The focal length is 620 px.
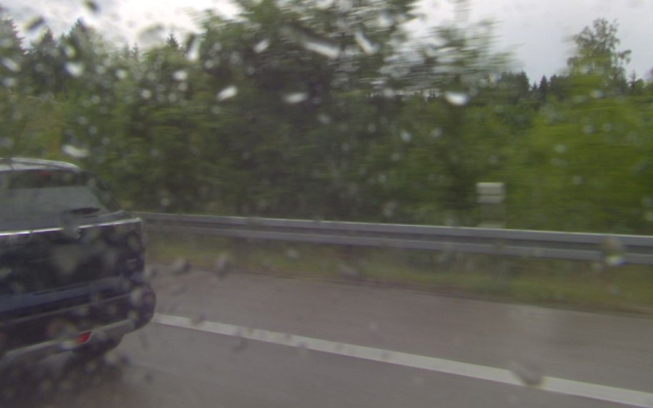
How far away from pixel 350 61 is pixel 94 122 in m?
7.95

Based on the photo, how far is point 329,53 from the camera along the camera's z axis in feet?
43.5

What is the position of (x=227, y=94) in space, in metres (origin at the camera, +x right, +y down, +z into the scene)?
(-2.23, -2.36, 13.74)

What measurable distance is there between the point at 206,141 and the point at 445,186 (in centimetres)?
573

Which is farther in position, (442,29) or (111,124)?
(111,124)

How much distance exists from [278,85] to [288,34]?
3.71 ft

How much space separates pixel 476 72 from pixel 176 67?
770cm

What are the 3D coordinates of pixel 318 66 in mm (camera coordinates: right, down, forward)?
(-162, -2544, 11772)

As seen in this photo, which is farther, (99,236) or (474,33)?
(474,33)

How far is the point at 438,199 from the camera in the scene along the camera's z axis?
1210 centimetres

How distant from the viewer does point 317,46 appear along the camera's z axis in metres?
11.8

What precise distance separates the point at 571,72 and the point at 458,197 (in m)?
3.03

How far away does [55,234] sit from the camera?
9.26ft

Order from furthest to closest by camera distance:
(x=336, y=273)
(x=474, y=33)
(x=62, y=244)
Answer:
(x=474, y=33)
(x=336, y=273)
(x=62, y=244)

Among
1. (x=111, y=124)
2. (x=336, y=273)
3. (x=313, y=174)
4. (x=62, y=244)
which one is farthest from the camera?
(x=111, y=124)

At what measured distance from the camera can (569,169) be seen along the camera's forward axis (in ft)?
35.7

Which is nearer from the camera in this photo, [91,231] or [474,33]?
[91,231]

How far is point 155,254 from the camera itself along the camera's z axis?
117 inches

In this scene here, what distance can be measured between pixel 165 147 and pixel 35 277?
38.9 feet

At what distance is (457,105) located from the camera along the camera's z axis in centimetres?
1206

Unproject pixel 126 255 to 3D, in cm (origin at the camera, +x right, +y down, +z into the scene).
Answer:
(-90, 22, 275)

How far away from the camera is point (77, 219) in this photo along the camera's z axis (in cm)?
284

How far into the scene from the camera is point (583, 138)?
34.4 ft
